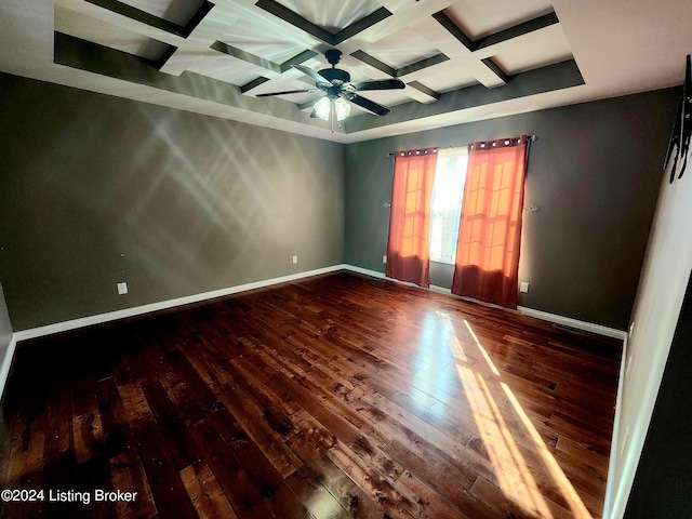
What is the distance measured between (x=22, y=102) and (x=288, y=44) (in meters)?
2.39

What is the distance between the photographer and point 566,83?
2.45m

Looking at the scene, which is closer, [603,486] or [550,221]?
[603,486]

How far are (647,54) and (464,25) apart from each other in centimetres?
120

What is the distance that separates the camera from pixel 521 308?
3.38m

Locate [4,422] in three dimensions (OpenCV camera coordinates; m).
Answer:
(-2.07, 0.99, 1.72)

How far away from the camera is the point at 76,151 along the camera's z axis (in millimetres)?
2748

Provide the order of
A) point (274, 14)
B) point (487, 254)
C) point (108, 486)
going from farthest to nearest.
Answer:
point (487, 254), point (274, 14), point (108, 486)

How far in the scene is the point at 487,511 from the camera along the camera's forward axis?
4.15 ft

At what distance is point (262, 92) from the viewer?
318 centimetres

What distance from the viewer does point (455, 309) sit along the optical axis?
350 centimetres

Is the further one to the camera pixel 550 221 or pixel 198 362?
pixel 550 221

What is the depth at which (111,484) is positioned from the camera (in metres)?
1.36

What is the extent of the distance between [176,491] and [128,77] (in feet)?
10.4

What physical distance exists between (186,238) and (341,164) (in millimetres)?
2868

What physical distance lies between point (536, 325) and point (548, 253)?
0.81 meters

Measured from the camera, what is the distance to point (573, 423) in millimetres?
1757

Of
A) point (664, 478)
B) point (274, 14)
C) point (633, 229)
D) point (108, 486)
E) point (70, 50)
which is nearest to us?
point (664, 478)

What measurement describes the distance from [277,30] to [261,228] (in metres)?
2.58

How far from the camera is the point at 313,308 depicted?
3541mm

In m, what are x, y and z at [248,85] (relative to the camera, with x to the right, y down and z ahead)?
(-1.07, -1.90, 3.10)

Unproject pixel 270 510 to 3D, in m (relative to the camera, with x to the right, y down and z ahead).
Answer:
(-0.33, 1.12, 1.26)
